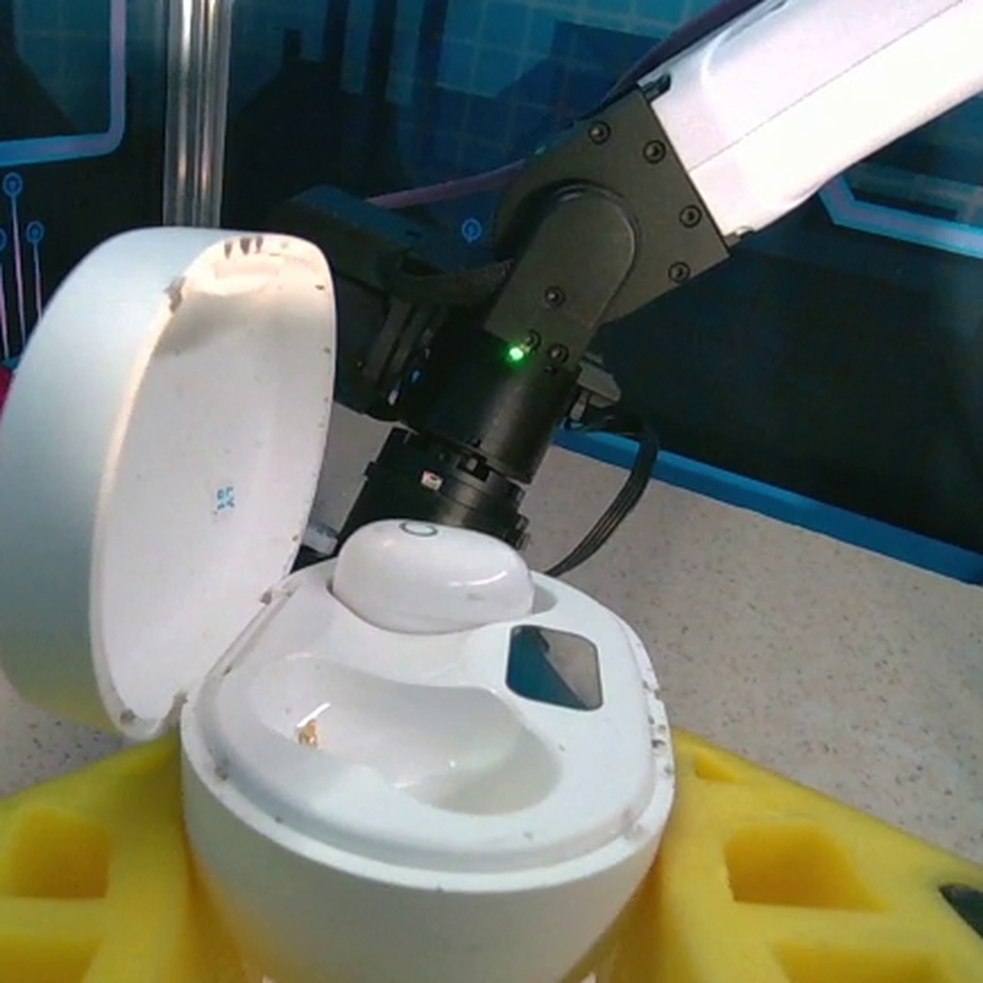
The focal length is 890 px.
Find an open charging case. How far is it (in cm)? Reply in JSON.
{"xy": [417, 814], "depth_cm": 5.7}
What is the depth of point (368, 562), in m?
0.08
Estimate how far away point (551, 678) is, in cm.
7.5
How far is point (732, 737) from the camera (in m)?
0.43
